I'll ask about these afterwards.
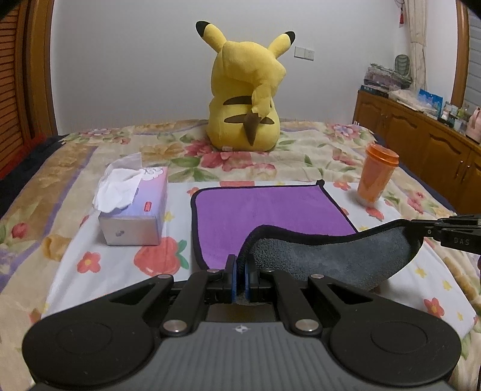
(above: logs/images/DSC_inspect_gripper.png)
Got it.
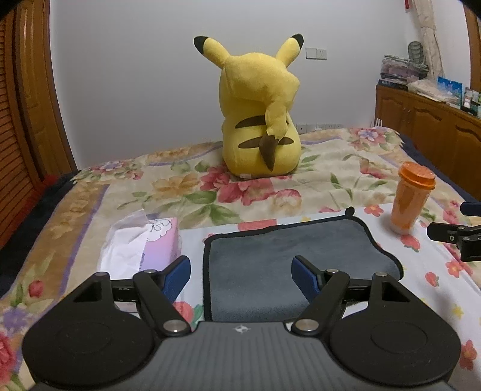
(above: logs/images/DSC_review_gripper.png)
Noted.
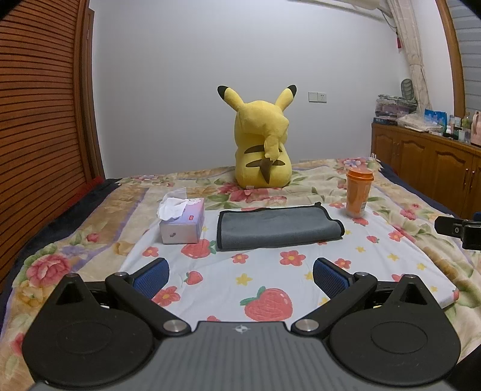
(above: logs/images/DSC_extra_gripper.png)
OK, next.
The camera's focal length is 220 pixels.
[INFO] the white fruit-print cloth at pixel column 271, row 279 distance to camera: 0.377 meters
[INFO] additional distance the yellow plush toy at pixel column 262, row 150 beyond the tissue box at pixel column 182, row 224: 0.338 meters
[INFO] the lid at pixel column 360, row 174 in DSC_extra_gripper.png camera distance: 0.527 meters
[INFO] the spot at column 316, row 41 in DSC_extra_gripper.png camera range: 1.420 meters
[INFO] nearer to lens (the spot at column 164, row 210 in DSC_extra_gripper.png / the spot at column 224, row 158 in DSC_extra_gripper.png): The spot at column 164, row 210 in DSC_extra_gripper.png
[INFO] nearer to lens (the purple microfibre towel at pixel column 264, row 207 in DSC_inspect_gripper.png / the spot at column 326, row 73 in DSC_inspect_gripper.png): The purple microfibre towel at pixel column 264, row 207 in DSC_inspect_gripper.png
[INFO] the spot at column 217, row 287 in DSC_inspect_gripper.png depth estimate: 0.093 meters
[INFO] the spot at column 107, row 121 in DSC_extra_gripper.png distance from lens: 1.551 meters
